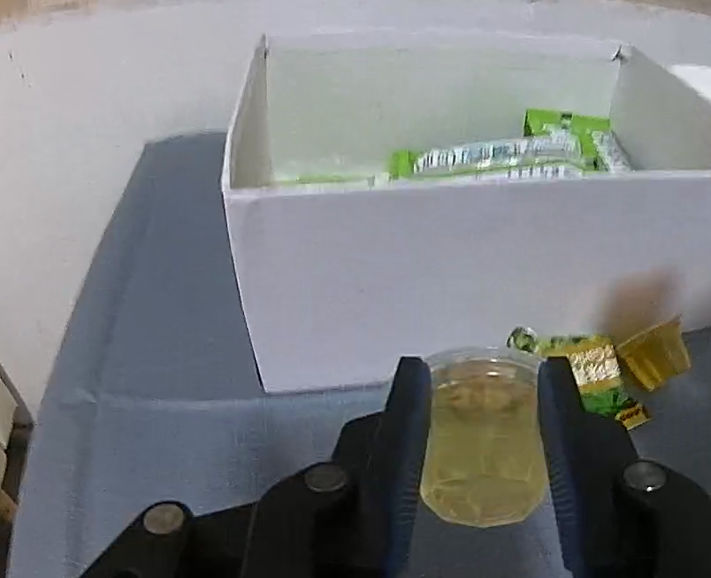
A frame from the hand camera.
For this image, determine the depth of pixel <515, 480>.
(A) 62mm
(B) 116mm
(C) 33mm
B
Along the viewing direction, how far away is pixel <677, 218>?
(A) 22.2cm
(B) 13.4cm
A
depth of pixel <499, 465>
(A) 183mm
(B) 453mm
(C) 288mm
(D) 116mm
D
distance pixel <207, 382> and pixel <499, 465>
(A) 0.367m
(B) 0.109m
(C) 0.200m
C
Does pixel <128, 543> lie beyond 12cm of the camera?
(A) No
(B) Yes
A
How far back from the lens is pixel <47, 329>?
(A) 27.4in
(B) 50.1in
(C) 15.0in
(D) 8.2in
A
